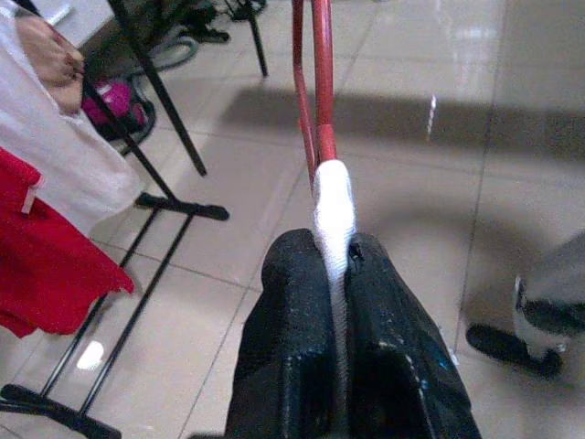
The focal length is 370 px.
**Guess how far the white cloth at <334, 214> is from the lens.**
The depth at the white cloth at <334, 214> is 0.09 m.

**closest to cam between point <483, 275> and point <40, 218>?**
Of the two, point <483, 275> and point <40, 218>, the one nearest the camera is point <40, 218>.

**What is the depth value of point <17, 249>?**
From where the picture was taken, point <17, 249> is about 0.72 m away.

